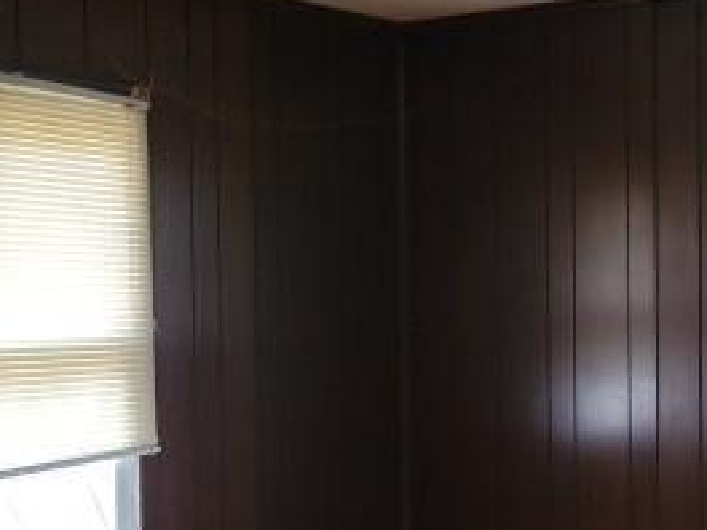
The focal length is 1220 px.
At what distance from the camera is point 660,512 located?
3.73 m

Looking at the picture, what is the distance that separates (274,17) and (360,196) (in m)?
0.69

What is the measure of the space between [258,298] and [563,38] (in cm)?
130

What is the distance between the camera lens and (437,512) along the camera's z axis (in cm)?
433

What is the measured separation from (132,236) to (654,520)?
180 cm

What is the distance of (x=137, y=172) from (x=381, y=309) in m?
1.17

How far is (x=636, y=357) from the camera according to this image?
12.4 feet

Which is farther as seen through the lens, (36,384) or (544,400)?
(544,400)

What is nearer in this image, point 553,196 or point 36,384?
point 36,384

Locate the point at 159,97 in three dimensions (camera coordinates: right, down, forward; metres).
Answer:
(-0.54, -0.47, 3.59)

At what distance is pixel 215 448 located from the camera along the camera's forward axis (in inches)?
147

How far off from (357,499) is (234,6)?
168 cm

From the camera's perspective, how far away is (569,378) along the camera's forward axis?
3.96m

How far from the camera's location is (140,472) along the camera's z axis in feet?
11.5

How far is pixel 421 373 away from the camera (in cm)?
439

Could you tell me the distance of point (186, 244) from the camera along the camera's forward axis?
12.0 ft

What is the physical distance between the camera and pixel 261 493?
387 cm

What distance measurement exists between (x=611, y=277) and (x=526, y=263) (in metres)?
0.34

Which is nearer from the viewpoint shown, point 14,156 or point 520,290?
point 14,156

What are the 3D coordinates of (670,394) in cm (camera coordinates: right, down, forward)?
(99, 41, 371)

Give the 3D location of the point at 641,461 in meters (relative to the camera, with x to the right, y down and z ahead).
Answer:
(0.91, 0.63, 3.78)
